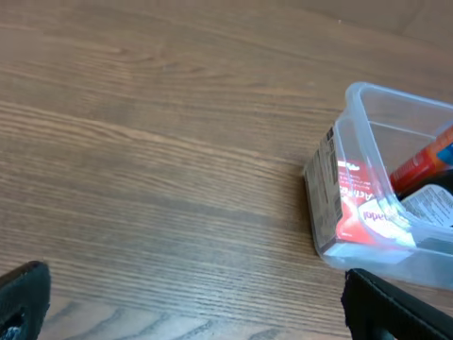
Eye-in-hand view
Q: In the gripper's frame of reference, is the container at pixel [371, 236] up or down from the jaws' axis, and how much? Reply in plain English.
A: Move the gripper 2.5 inches down.
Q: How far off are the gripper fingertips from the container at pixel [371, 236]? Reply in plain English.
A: roughly 6.9 inches
